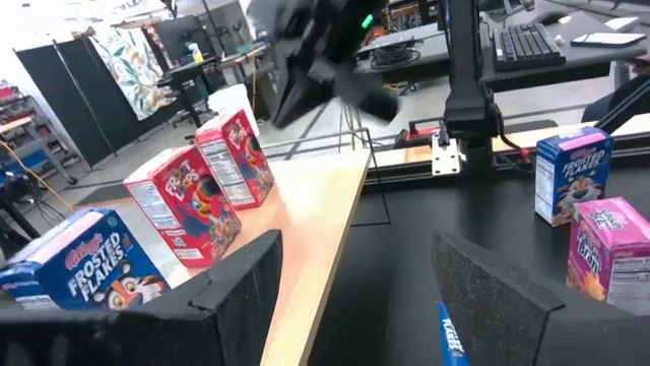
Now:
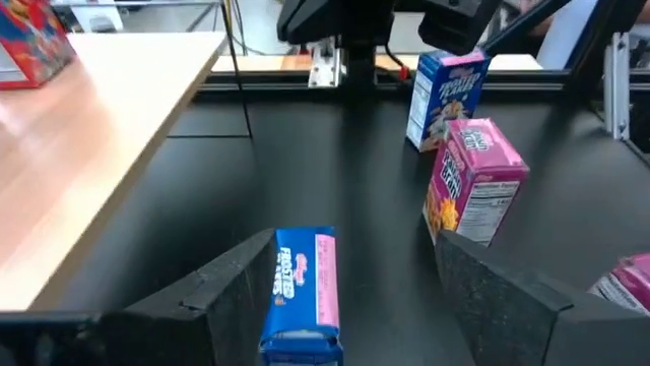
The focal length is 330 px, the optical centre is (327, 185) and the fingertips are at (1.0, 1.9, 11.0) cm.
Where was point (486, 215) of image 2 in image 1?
[639, 288]
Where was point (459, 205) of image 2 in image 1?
[603, 280]
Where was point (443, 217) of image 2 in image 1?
[589, 290]
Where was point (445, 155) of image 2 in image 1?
[579, 232]
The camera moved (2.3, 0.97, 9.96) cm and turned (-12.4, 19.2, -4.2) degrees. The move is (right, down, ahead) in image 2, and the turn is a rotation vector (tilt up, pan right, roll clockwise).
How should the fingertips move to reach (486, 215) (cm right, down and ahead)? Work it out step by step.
In image 1: (639, 288)
Lens distortion: small
Without the rotation = (639, 288) rotated by (12.4, -19.2, 4.2) degrees = (464, 214)
Shift in x = 464 - 486 = -22 px
Pixels from centre = 464 - 327 = 137 px
Depth = (focal length · move right - pixels from centre · move ahead) / shift = (330 · 2.3 - 137 · 9.96) / (-22) = (759 - 1364.52) / (-22) = -605.52 / (-22) = 27.5 cm
Right of the camera ≈ 13.4 cm
Down from the camera ≈ 2.4 cm
Offset = (right, down, depth) - fingertips = (13.4, 2.4, 27.5) - (1.0, 1.9, 11.0) = (12.4, 0.5, 16.5) cm
Would closing now pinch that exact spot? no
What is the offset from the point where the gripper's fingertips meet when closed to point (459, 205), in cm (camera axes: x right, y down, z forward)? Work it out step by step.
In image 1: (603, 280)
Lens distortion: small, but there's too little parallax to triangulate reliably
Depth ≈ 26.8 cm
Right of the camera = (x - centre x) · depth / focal length = (459 - 327) · 26.8 / 330 = 10.7 cm
Down from the camera = (y - centre y) · depth / focal length = (205 - 185) · 26.8 / 330 = 1.6 cm
Offset = (right, down, depth) - fingertips = (10.7, 1.6, 26.8) - (1.0, 1.9, 11.0) = (9.7, -0.3, 15.8) cm
Would closing now pinch that exact spot? no
